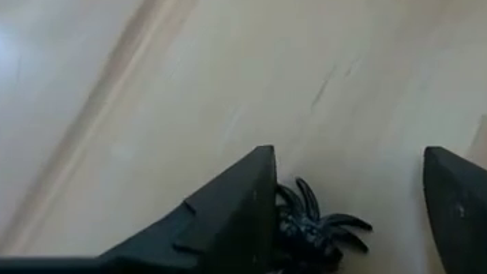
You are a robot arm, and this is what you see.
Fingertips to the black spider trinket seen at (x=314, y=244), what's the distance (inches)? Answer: Approximately 0.8 inches.
